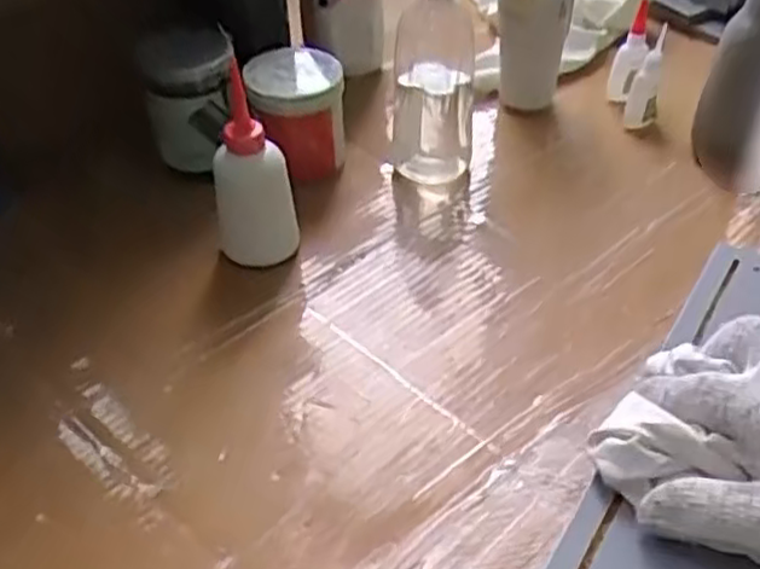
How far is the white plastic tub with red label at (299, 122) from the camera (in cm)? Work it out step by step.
Endpoints: (296, 47), (296, 181)
Real size ~ 12.0 cm
Apparent size = 181 - 47 = 134 px
Focal length ~ 830 px
Depth = focal length * real size / apparent size = 830 * 12.0 / 134 = 74.3 cm
